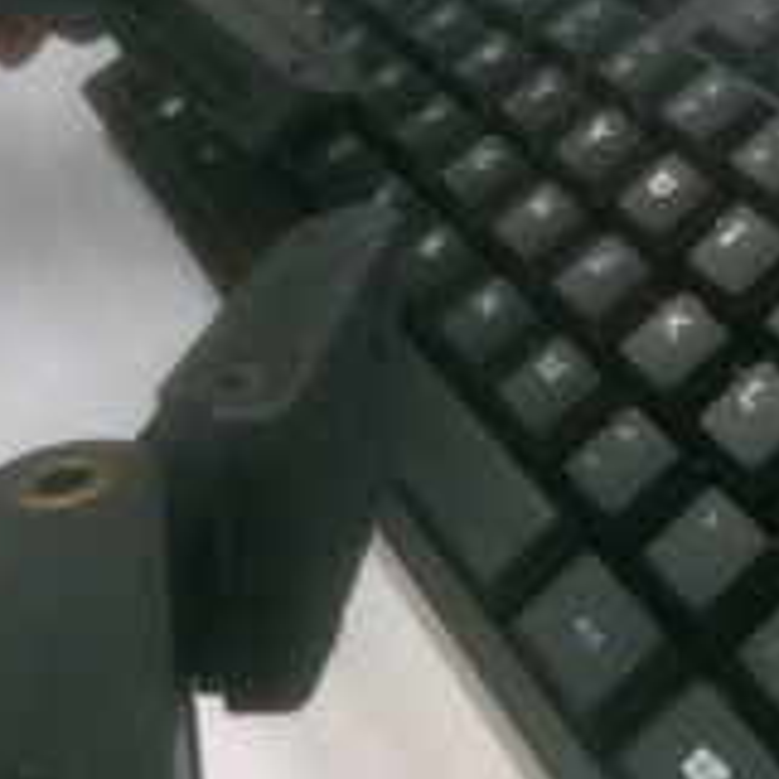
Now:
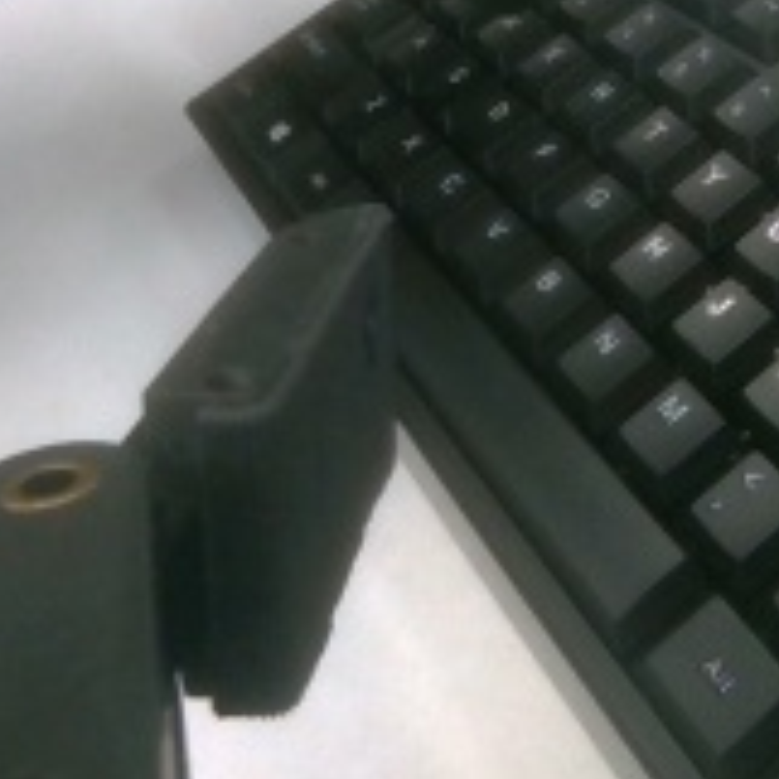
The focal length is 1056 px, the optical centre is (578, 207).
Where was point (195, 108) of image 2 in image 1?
[92, 87]
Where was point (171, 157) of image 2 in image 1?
[65, 140]
